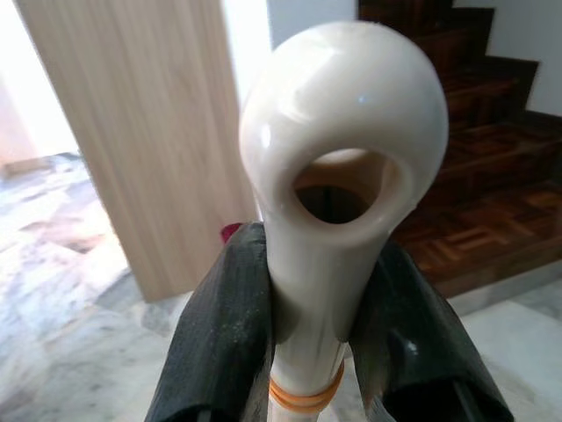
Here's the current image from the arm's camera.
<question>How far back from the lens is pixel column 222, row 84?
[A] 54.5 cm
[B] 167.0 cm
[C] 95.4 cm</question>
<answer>C</answer>
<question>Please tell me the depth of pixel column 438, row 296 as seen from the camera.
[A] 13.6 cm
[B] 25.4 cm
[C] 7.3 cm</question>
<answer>C</answer>
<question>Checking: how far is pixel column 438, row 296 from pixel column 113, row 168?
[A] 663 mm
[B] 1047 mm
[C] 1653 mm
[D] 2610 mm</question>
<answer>B</answer>
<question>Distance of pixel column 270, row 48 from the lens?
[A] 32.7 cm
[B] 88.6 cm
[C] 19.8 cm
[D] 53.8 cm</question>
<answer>D</answer>
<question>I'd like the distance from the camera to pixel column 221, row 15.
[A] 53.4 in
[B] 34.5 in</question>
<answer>B</answer>
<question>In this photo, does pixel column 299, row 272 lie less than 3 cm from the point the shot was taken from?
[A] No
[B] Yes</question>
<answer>A</answer>
